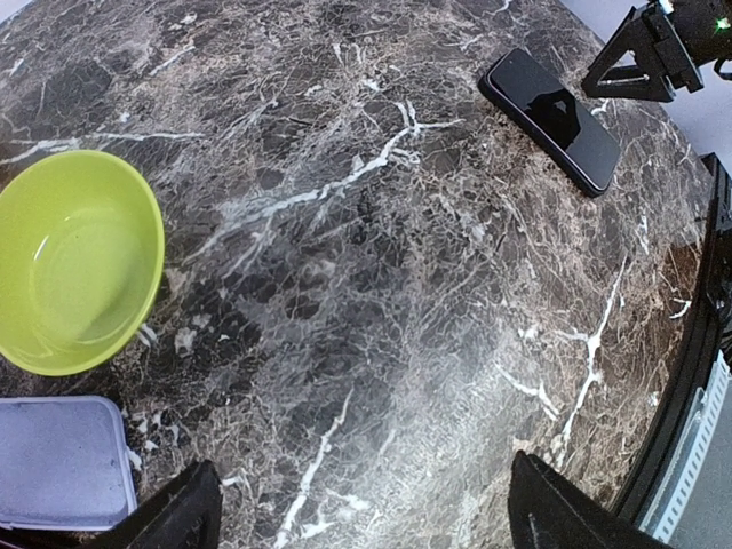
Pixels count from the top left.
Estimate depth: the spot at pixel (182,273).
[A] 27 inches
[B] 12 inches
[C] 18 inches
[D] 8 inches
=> D
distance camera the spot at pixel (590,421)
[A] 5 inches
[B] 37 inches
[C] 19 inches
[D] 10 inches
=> D
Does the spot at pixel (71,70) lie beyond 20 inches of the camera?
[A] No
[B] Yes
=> A
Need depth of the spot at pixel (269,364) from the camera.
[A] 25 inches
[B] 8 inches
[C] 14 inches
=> B
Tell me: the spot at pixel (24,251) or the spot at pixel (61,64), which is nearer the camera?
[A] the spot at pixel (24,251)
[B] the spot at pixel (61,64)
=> A
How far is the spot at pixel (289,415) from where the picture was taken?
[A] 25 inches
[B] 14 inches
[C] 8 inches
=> C
